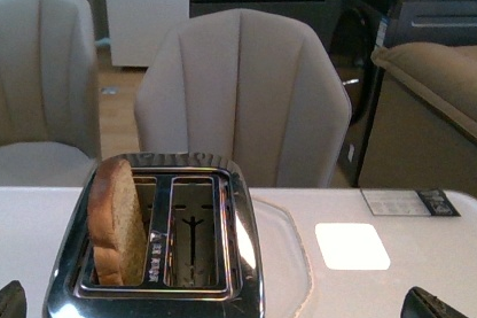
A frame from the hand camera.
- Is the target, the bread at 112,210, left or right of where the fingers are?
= left
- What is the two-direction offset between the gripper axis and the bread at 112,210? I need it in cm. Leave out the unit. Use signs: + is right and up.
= (-5.4, -10.3)
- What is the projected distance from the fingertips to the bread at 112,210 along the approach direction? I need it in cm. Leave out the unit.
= 20.5
